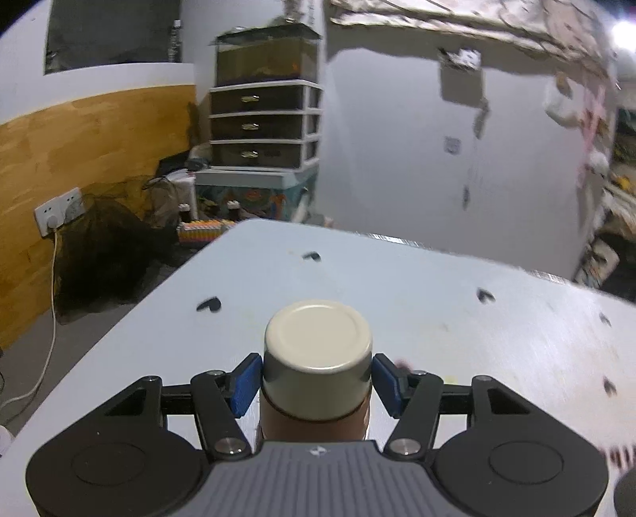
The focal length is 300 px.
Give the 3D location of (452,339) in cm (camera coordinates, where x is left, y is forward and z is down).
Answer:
(-14.3, 28.9, 5.2)

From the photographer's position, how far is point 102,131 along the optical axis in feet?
2.024

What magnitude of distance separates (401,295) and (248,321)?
0.182 metres

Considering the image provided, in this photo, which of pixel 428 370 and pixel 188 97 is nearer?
pixel 428 370

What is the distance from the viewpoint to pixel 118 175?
0.735 m

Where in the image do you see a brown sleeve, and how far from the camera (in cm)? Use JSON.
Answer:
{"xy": [314, 429], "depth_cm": 12.8}

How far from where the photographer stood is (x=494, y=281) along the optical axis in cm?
38.5

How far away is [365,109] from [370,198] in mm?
322

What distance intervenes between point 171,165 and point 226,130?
10.93 inches

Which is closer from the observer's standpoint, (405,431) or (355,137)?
(405,431)

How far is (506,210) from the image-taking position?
0.861 meters

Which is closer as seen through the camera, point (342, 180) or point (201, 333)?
point (201, 333)

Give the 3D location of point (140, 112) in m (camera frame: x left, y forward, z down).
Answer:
(0.591, 0.730, -0.595)

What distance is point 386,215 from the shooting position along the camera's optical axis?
3.382ft

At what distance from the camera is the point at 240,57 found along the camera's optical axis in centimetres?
69.7

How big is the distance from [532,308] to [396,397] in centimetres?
36.1

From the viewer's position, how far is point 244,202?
2.735 ft

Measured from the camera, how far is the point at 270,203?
81.3 cm

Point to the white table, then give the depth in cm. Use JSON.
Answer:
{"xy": [437, 318], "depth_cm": 31.7}
